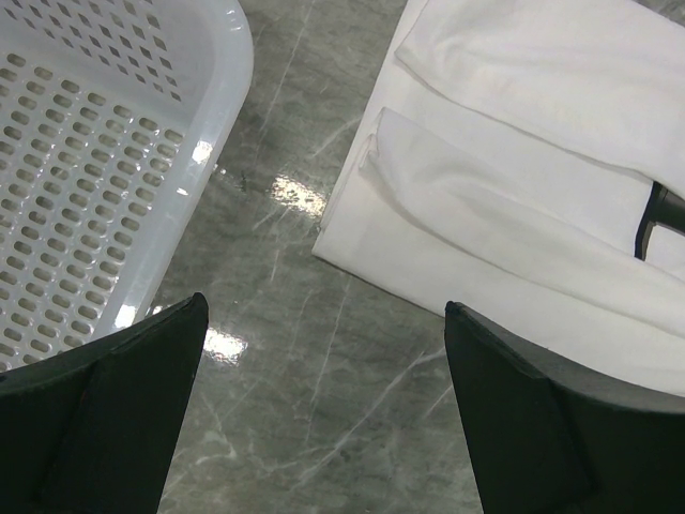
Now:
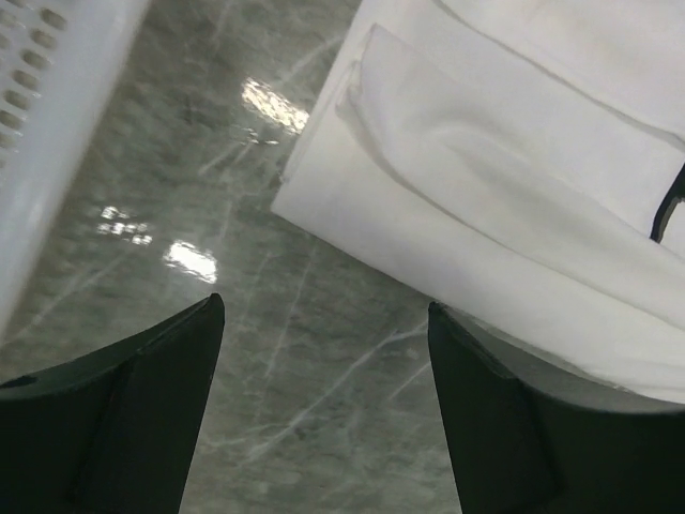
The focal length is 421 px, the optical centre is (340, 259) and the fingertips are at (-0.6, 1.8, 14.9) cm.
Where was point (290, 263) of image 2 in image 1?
[328, 298]
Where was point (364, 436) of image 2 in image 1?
[403, 456]
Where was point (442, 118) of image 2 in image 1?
[443, 171]
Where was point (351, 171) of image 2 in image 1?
[374, 217]
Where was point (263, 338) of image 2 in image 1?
[309, 366]
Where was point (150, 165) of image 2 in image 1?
[214, 225]
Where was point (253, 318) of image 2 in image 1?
[299, 348]
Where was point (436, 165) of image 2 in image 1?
[443, 208]
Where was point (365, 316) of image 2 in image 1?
[395, 341]
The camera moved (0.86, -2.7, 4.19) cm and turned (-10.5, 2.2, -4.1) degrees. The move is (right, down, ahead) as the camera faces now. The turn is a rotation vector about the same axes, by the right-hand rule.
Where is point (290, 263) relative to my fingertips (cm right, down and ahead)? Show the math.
In image 1: (328, 298)
Lens distortion: small
Corrected for the turn = (328, 298) rotated by (10.5, -2.2, 4.1) degrees = (312, 219)
Shift in y = 219 − 263 = -44 px
Pixels from centre = 219 − 259 = -40 px
Depth = (focal length × move down − pixels from centre × move ahead) / shift = (421 × (-2.7) − (-40) × 4.19) / (-44) = (-1136.7 − (-167.6)) / (-44) = -969.1 / (-44) = 22.0 cm
Right of the camera = (x − centre x) × depth / focal length = (290 − 340) × 22.0 / 421 = -2.6 cm
Down from the camera = (y − centre y) × depth / focal length = (263 − 259) × 22.0 / 421 = 0.2 cm
From the fingertips = (right, down, depth) − fingertips = (-2.6, 0.2, 22.0) − (-0.6, 1.8, 14.9) = (-2.0, -1.6, 7.1) cm
Would closing now pinch that exact spot? no
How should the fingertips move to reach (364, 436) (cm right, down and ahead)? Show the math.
In image 1: (403, 456)
Lens distortion: small
Corrected for the turn = (403, 456) rotated by (10.5, -2.2, 4.1) degrees = (372, 371)
Shift in y = 371 − 436 = -65 px
Pixels from centre = 371 − 259 = 112 px
Depth = (focal length × move down − pixels from centre × move ahead) / shift = (421 × (-2.7) − 112 × 4.19) / (-65) = (-1136.7 − 469.28) / (-65) = -1605.98 / (-65) = 24.7 cm
Right of the camera = (x − centre x) × depth / focal length = (364 − 340) × 24.7 / 421 = 1.4 cm
Down from the camera = (y − centre y) × depth / focal length = (436 − 259) × 24.7 / 421 = 10.4 cm
From the fingertips = (right, down, depth) − fingertips = (1.4, 10.4, 24.7) − (-0.6, 1.8, 14.9) = (2.0, 8.6, 9.8) cm
Would closing now pinch that exact spot? no
